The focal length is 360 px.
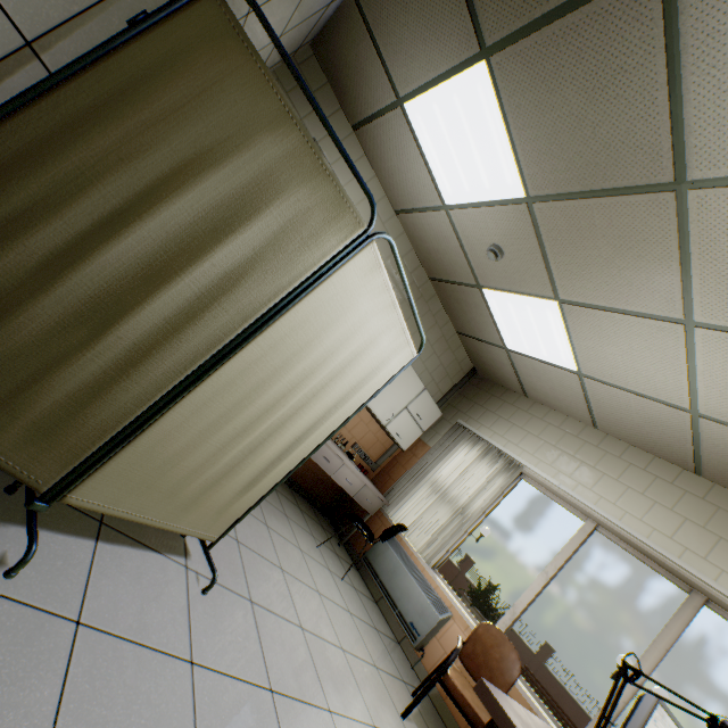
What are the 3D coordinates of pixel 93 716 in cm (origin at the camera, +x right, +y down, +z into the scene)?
(-77, 101, 104)

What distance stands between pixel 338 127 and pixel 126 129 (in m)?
3.36

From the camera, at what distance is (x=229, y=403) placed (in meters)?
1.52

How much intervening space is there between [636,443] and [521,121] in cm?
346

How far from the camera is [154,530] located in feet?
6.18

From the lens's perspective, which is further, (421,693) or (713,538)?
(713,538)

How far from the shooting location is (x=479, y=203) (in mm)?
3271

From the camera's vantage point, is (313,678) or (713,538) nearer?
(313,678)

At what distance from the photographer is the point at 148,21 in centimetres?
109

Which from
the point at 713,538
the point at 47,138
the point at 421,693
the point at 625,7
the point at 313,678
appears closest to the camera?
the point at 47,138

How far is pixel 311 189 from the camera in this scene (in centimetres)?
138

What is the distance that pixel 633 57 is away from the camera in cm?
177

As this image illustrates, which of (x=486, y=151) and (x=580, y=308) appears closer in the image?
(x=486, y=151)

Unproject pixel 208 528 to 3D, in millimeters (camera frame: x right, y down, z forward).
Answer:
(-801, 848, 1878)

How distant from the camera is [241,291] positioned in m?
1.36

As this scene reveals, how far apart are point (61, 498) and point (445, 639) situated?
3815 mm

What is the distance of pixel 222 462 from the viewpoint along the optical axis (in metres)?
1.68

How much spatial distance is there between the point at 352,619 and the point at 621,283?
140 inches

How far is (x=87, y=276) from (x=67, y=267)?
53mm

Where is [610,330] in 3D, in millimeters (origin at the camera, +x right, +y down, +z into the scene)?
(2100, -286, 3104)

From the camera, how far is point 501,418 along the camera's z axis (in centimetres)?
522

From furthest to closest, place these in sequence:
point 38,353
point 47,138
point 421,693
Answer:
1. point 421,693
2. point 38,353
3. point 47,138
